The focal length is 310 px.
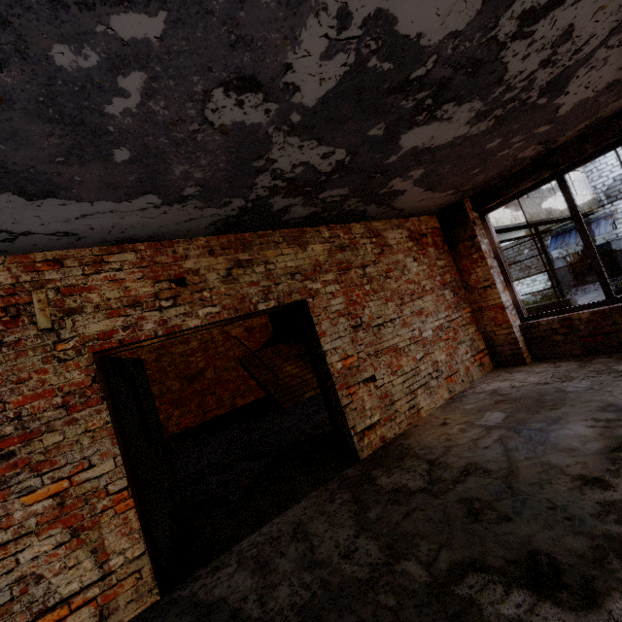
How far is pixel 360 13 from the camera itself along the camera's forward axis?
161 cm

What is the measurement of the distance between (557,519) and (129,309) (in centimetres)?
386

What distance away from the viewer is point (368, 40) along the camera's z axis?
1.79 meters

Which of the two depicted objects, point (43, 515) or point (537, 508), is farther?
point (43, 515)

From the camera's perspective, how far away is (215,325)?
3.66 metres

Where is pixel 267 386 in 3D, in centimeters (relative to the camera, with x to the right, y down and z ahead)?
(-134, 234, 966)

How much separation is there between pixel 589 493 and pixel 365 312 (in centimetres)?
298

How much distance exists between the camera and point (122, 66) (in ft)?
4.86

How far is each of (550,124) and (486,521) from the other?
4414mm

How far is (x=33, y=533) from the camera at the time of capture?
2373 millimetres

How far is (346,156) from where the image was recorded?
2951mm

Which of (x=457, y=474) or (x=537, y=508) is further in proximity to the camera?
(x=457, y=474)

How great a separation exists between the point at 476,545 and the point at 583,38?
3839mm

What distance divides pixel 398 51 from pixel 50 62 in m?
1.87

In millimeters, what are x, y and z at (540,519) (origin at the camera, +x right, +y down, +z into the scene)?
(1589, 1441, 2150)

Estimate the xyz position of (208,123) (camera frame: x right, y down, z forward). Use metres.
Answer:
(-0.66, -1.20, 2.00)

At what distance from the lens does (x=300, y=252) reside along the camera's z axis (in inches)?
169

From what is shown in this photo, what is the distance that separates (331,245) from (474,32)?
9.36 ft

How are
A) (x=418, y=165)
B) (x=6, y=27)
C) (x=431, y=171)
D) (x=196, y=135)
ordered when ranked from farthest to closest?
(x=431, y=171) → (x=418, y=165) → (x=196, y=135) → (x=6, y=27)

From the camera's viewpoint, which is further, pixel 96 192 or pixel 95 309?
pixel 95 309

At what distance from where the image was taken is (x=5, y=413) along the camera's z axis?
2.45m

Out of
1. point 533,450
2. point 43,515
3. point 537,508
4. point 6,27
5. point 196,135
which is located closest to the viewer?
point 6,27

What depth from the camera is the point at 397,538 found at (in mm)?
2418
